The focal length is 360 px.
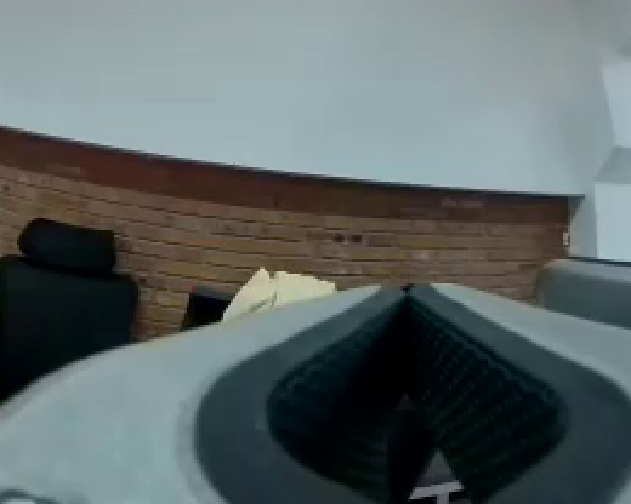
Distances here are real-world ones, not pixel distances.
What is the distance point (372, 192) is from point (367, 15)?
30.16 inches

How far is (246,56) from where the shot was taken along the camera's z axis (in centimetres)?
129.6

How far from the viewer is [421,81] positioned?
134.2 centimetres

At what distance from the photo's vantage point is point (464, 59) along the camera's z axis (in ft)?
4.420

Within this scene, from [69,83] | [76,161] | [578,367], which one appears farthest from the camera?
[76,161]

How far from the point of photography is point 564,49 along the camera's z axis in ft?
4.517

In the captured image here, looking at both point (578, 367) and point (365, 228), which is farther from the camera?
point (365, 228)

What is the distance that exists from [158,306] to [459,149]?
52.64 inches

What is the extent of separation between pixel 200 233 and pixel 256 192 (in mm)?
265

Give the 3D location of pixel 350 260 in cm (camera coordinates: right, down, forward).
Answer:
(13.8, 3.6, 151.0)

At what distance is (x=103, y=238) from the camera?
137.9 cm

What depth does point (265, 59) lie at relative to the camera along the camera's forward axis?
130.2cm

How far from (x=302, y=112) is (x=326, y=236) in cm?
49.5

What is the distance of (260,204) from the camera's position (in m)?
1.470

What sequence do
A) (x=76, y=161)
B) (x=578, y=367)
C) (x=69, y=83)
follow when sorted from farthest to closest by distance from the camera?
1. (x=76, y=161)
2. (x=69, y=83)
3. (x=578, y=367)

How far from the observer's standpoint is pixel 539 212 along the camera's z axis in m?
1.551

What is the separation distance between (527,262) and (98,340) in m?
1.751

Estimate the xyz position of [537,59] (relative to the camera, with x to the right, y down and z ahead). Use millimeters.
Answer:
(1062, -881, 1367)

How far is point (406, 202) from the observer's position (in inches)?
59.32

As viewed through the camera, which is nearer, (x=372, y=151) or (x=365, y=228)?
(x=372, y=151)

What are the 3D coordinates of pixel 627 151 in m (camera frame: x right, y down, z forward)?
(1.376, -0.351, 1.223)

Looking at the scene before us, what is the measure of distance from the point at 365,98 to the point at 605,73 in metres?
1.139
